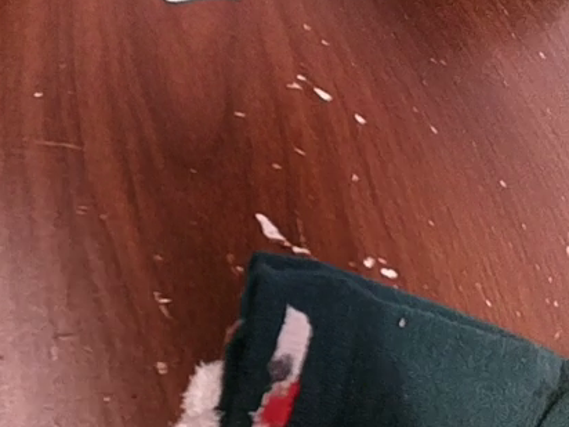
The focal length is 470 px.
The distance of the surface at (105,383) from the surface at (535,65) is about 0.252 metres.
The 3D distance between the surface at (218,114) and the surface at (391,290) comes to 0.074 metres.
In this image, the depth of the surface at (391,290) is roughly 0.124 metres.
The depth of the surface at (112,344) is 0.102 metres.
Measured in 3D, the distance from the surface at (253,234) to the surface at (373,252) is 0.036 metres.
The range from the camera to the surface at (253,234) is 0.127 metres.
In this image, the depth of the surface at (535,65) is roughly 0.226 metres.
